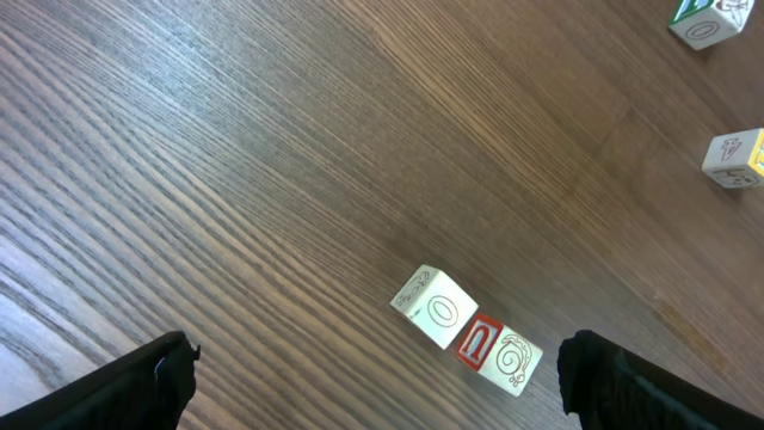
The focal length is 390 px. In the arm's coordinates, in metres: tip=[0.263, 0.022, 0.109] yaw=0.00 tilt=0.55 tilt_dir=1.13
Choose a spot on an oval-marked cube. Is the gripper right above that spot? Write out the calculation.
Oval-marked cube: at (436, 307)
Spot straight below the gripper: (324, 284)
Offset right in the picture ≈ 0.053 m
Offset up in the picture ≈ -0.009 m
Picture right, in the arm's axes = (cos(yaw), sin(yaw)) = (cos(0.00), sin(0.00)) = (1.000, 0.000)
Picture up, in the arm's axes = (-sin(yaw), cos(yaw)) = (0.000, 1.000)
Move = offset right × picture right + offset up × picture up = 0.053 × (1.000, 0.000) + (-0.009) × (0.000, 1.000) = (0.053, -0.009) m
Target = tip + move = (0.263, 0.022) + (0.053, -0.009) = (0.316, 0.013) m
Distance to move = √(0.053² + (-0.009)²) = 0.054 m
Lined up (within 0.02 m)? 0.054 ≥ 0.02, so no
